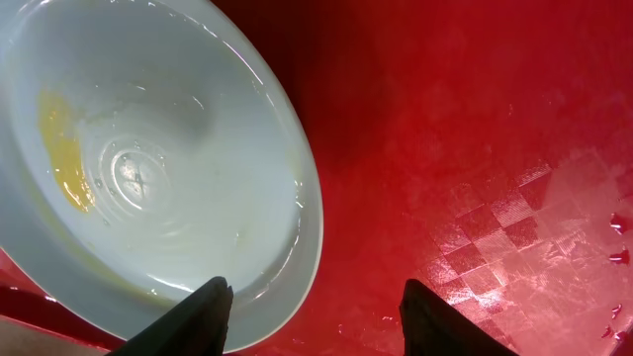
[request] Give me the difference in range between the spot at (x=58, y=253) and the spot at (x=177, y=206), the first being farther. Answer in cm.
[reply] 2.5
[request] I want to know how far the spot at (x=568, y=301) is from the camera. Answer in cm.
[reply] 12.9
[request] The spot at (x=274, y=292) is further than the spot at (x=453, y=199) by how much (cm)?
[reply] 2.6
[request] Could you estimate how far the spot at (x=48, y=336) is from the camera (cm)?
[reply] 23.7
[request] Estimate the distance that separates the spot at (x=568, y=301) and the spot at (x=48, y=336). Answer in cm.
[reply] 32.6
